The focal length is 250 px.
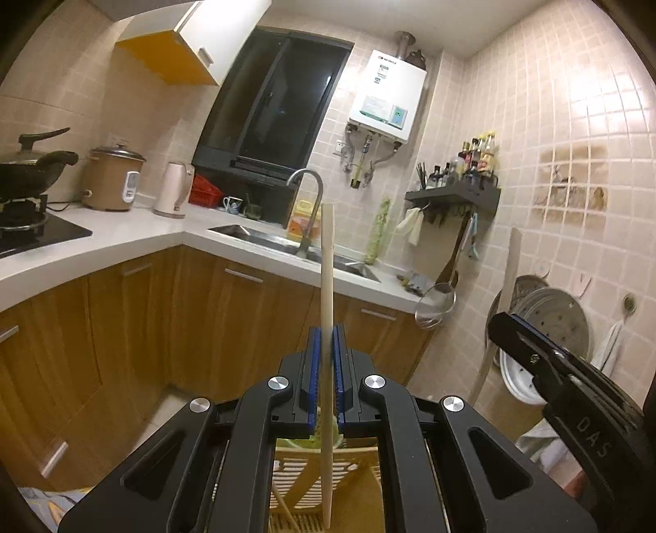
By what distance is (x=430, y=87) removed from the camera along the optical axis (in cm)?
114.5

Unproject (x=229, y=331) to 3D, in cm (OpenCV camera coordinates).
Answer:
(-37.4, 22.8, 89.3)

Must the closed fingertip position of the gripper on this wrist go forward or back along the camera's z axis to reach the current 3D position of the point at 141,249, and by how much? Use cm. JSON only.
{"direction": "forward", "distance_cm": 41.9}

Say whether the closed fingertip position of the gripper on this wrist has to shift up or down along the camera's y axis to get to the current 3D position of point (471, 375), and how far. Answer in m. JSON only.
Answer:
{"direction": "down", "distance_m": 0.294}

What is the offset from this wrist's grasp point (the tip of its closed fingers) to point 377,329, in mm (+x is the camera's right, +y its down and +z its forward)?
(191, 183, 797)

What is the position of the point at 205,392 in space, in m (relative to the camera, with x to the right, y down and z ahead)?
(-0.564, 0.554, 0.969)

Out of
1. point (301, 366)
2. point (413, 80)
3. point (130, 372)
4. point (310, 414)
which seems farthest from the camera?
point (413, 80)

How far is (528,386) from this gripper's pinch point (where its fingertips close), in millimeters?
621

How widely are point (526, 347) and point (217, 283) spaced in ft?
2.951

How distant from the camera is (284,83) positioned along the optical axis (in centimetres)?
123.7

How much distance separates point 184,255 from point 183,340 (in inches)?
14.34

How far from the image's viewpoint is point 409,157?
51.47 inches

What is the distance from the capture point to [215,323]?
2.894 feet

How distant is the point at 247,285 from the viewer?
0.852 m

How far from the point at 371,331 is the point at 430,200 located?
587 millimetres

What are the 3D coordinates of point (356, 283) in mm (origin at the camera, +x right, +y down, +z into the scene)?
(102, 41, 869)

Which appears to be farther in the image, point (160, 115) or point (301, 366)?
point (160, 115)

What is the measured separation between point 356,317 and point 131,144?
4.451ft

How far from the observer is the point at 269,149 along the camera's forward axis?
1335 millimetres

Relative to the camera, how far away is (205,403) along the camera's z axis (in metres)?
0.067

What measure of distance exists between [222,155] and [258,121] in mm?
301

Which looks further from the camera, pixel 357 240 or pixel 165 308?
pixel 357 240

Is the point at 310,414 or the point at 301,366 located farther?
the point at 301,366

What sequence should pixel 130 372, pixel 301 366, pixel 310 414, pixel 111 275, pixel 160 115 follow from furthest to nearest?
pixel 160 115, pixel 130 372, pixel 111 275, pixel 301 366, pixel 310 414

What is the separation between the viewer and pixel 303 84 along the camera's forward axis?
1.241 metres

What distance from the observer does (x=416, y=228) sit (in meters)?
0.965

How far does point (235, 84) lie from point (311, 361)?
178.3 cm
